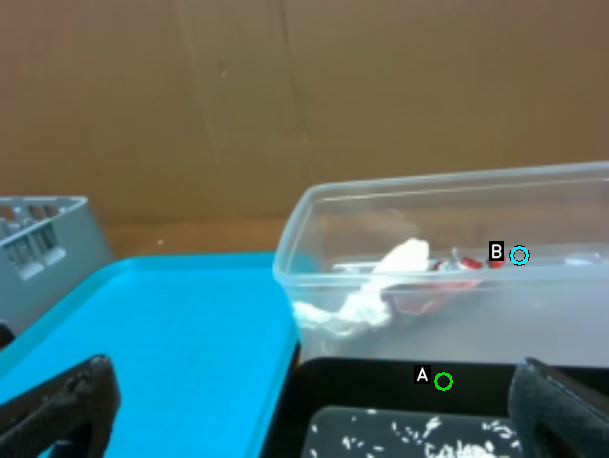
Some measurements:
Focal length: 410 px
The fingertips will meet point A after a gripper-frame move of 3.5 in right, 5.6 in down and 5.6 in forward.
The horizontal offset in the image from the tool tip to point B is 8.7 in right.
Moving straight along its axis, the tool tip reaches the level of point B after 12.7 in.
